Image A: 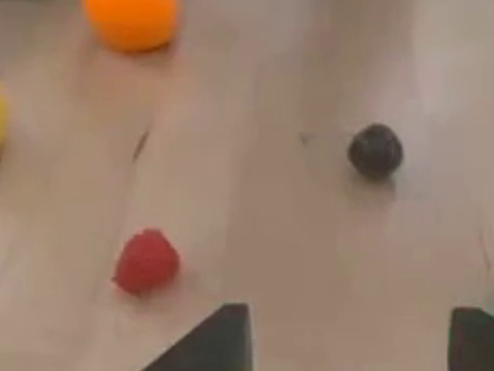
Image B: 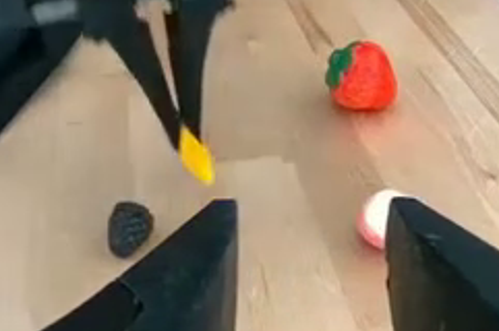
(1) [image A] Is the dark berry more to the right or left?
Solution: right
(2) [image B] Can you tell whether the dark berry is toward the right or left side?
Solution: left
